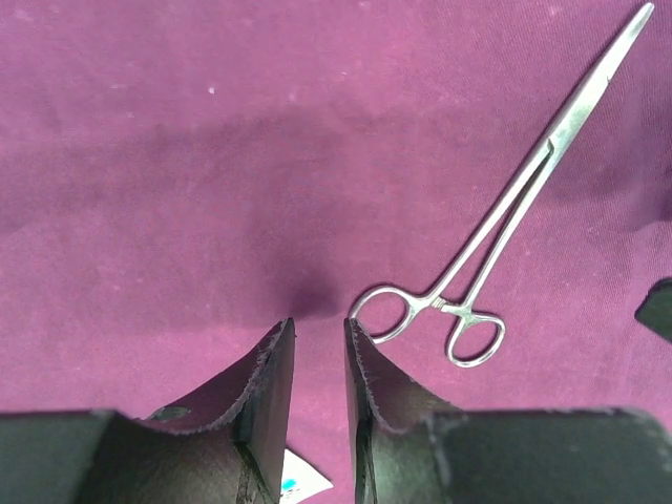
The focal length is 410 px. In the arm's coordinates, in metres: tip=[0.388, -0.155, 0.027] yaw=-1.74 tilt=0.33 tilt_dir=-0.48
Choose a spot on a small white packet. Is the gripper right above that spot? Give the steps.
Small white packet: pixel (301, 482)
Spot straight below the gripper: (318, 305)
Gap right in the image ≈ -0.011 m
Gap up in the image ≈ -0.116 m
Image right, in the arm's axes = (cos(yaw), sin(yaw)) = (cos(-1.74), sin(-1.74)) = (-0.168, -0.986)
Image up, in the arm's axes = (-sin(yaw), cos(yaw)) = (0.986, -0.168)
Move = gap right × image right + gap up × image up = -0.011 × (-0.168, -0.986) + (-0.116) × (0.986, -0.168) = (-0.113, 0.030) m
Target = tip + move = (0.388, -0.155) + (-0.113, 0.030) = (0.275, -0.125) m
Distance to move = √((-0.113)² + 0.030²) = 0.117 m
Lined up (within 0.02 m)? 0.117 ≥ 0.02, so no
